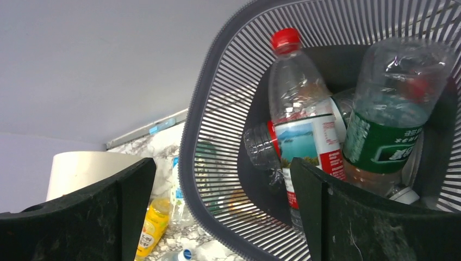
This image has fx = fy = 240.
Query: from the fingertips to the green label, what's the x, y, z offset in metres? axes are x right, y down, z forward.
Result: (0.156, -0.025, 0.069)
